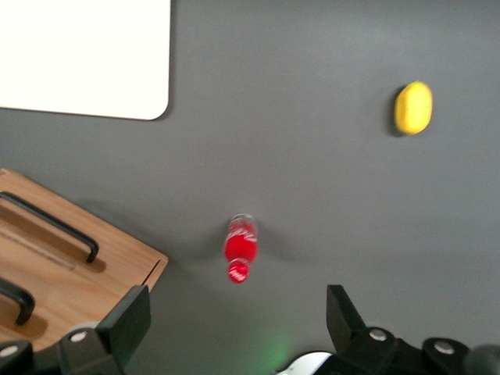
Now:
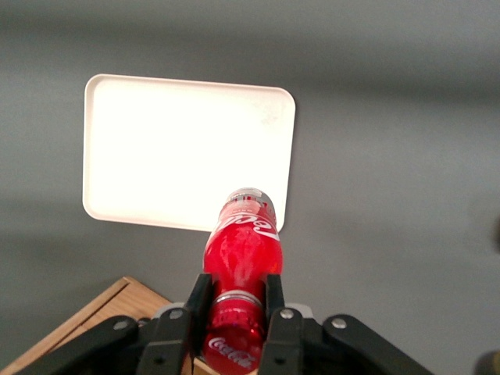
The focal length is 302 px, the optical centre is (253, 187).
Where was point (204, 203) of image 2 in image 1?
[82, 84]
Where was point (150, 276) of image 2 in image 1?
[32, 168]
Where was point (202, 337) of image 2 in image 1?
on the gripper
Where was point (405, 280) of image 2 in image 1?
[299, 166]
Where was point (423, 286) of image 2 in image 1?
[317, 172]
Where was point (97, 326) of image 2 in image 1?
on the gripper
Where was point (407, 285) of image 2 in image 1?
[301, 171]
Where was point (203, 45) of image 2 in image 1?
out of view
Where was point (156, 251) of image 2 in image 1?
[36, 139]
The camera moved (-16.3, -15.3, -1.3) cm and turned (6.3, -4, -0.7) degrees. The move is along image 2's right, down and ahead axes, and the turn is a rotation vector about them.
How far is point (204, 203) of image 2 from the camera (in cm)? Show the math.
Match in image 1: (82, 84)
Lens distortion: small
With the camera's turn undone = (82, 84) rotated by (-6.3, 4, 0.7) degrees = (114, 121)
Disparity in x = 114 - 204 = -90 px
Pixels from centre = 114 - 253 = -139 px
Depth = (focal length · move right - pixels from centre · move ahead) / disparity = (302 · (-16.3) - (-139) · (-1.3)) / (-90) = (-4922.6 - 180.7) / (-90) = -5103.3 / (-90) = 56.7 cm
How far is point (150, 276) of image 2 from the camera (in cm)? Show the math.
Match in image 1: (32, 168)
Lens distortion: small
With the camera's turn undone = (32, 168) rotated by (-6.3, 4, 0.7) degrees = (63, 199)
Disparity in x = 63 - 150 = -87 px
Pixels from centre = 63 - 253 = -190 px
Depth = (focal length · move right - pixels from centre · move ahead) / disparity = (302 · (-16.3) - (-190) · (-1.3)) / (-87) = (-4922.6 - 247) / (-87) = -5169.6 / (-87) = 59.4 cm
